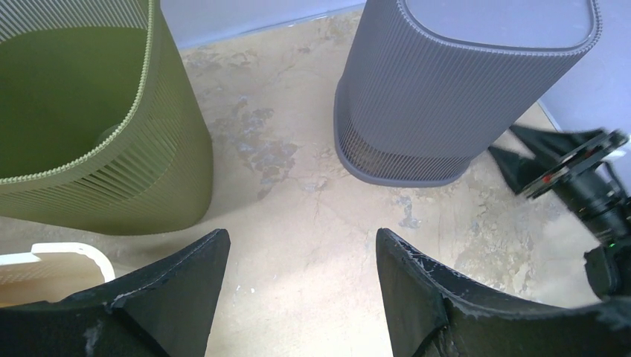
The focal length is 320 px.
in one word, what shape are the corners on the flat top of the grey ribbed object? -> rounded
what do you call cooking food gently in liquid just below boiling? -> simmering
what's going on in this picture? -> two black gripper fingers are over a pale, worn surface with an olive green bin on the left, a grey ribbed one at the top right and a blurry black gripper at the right edge.
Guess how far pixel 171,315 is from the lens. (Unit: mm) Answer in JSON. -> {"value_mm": 88}
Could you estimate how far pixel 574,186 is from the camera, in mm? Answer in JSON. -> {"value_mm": 413}
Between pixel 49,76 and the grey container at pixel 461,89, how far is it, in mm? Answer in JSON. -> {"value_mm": 505}
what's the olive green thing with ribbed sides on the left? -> it's an open container, like a bin or basket.
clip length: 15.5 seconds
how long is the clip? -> the clip is 15.5 seconds long.
